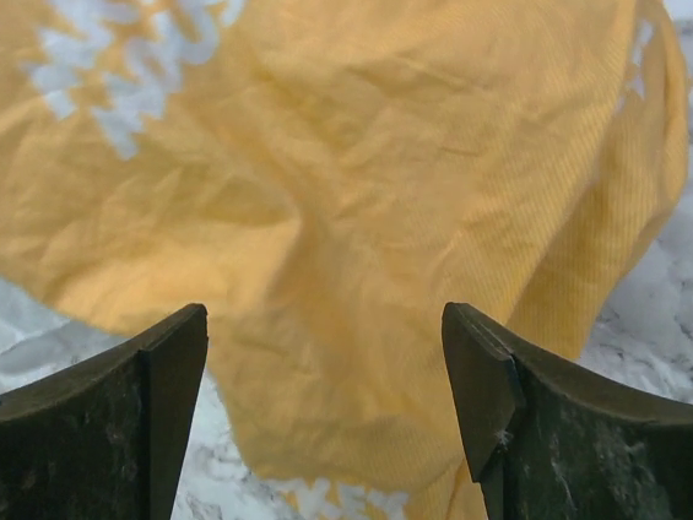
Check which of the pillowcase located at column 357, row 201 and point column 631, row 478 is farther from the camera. The pillowcase located at column 357, row 201.
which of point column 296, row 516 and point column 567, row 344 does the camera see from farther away Point column 296, row 516.
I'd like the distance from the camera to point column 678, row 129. About 238 mm.
